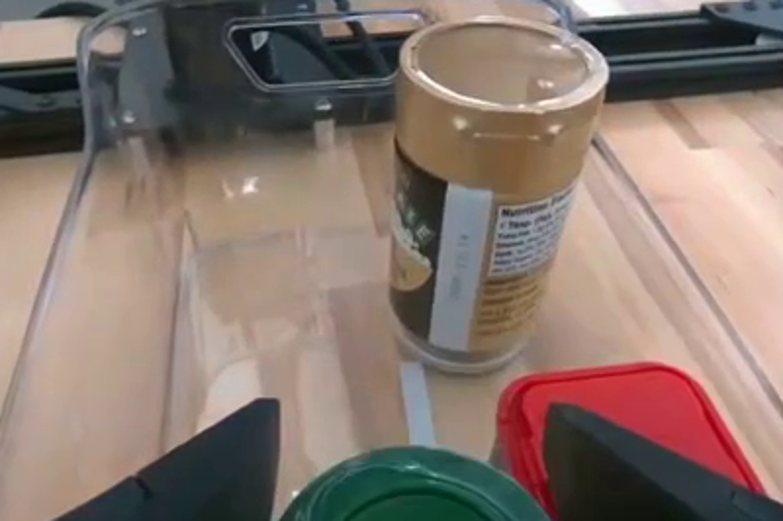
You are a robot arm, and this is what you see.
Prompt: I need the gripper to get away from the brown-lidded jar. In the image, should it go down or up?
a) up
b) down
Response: b)

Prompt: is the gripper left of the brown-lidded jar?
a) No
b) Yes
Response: b)

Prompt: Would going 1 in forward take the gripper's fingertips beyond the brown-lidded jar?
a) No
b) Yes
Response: a)

